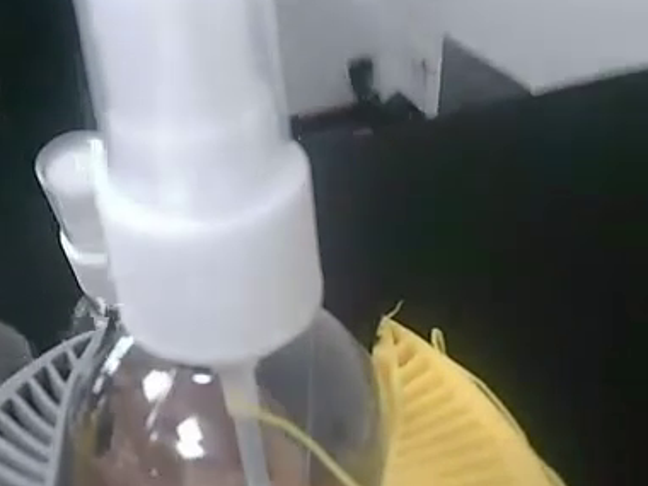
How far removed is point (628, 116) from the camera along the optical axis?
40.1cm

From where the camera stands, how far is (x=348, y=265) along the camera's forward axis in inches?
14.63

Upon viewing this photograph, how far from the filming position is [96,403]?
3.83 inches

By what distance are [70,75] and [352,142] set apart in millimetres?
146

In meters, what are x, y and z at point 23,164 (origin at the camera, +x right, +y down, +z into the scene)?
(-0.148, -0.039, 0.367)

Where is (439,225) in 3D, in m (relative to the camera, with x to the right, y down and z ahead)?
(0.055, -0.008, 0.388)

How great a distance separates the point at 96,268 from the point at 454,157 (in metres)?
0.26

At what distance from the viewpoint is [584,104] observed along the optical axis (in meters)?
0.40

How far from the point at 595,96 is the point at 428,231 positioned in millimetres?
105

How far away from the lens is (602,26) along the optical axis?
1086 millimetres

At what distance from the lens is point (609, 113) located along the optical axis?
400 mm

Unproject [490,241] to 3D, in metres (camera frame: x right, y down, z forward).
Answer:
(0.078, -0.001, 0.383)

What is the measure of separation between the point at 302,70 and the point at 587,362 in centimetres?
143.2

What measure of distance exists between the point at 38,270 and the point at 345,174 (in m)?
0.16

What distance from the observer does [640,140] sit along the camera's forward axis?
407 mm

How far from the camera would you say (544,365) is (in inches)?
12.90

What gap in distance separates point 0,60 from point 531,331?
254 mm

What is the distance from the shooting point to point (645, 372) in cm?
32.3
